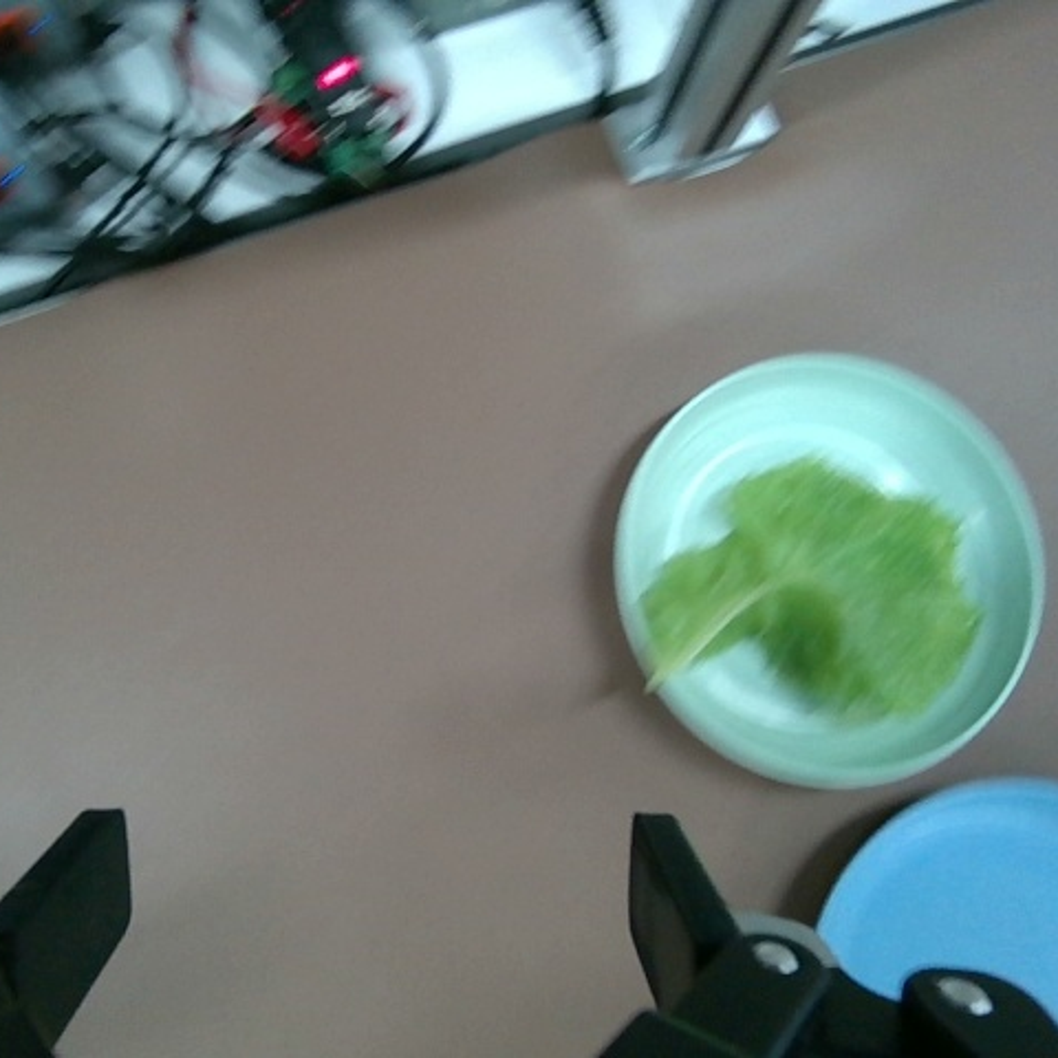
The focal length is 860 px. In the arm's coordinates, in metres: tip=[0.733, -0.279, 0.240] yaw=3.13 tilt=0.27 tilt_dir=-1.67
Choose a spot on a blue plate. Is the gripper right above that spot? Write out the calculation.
Blue plate: pixel (1001, 876)
Going straight down, the gripper lands at: (401, 764)
Offset right in the picture ~ 0.274 m
Offset up in the picture ~ -0.057 m
Picture right, in the arm's axes = (cos(yaw), sin(yaw)) = (cos(3.13), sin(3.13)) = (-1.000, 0.012)
Picture up, in the arm's axes = (-sin(yaw), cos(yaw)) = (-0.012, -1.000)
Move = offset right * picture right + offset up * picture up = 0.274 * (-1.000, 0.012) + (-0.057) * (-0.012, -1.000) = (-0.273, 0.060) m
Target = tip + move = (0.733, -0.279) + (-0.273, 0.060) = (0.460, -0.219) m
Distance to move = sqrt((-0.273)**2 + 0.060**2) = 0.280 m
Lined up (within 0.02 m)? 0.280 >= 0.02, so no
